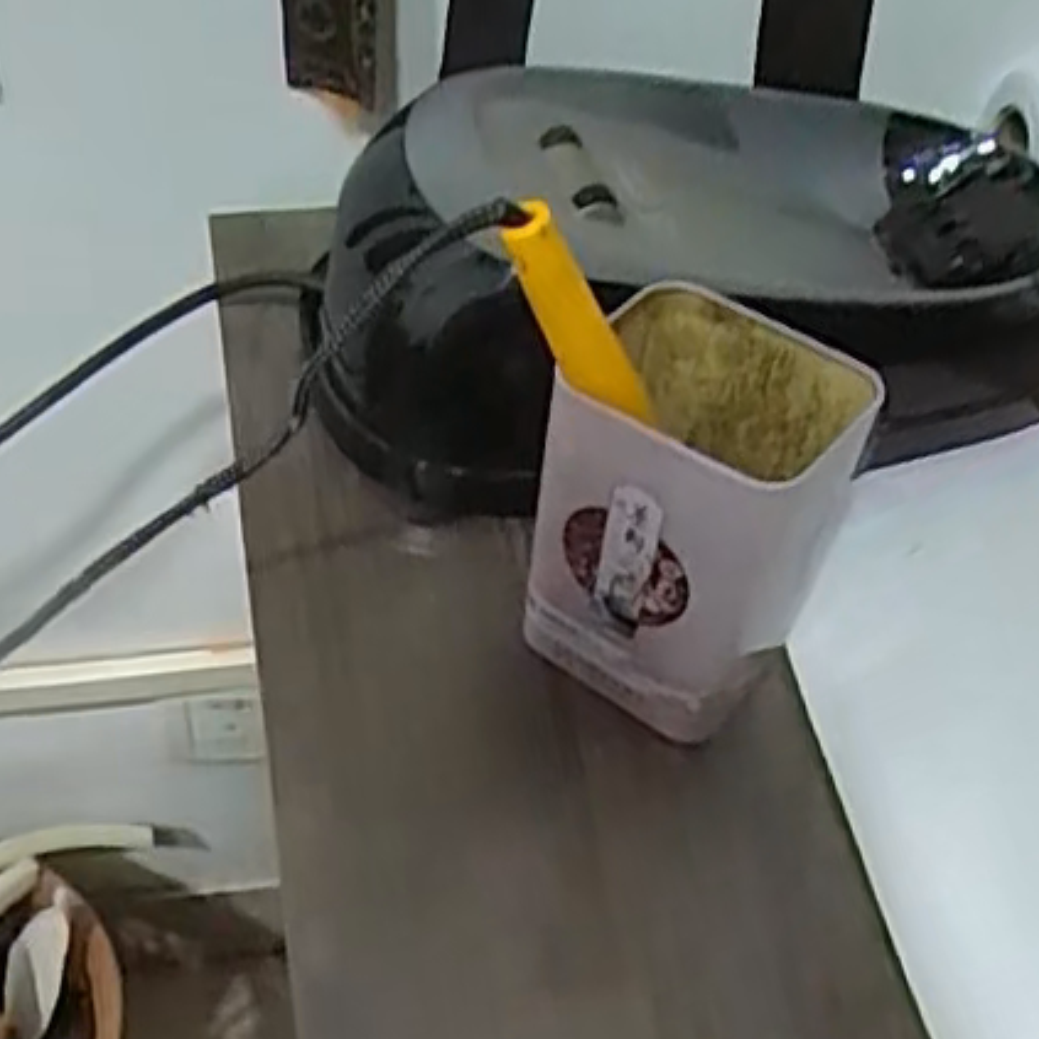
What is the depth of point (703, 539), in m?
0.370
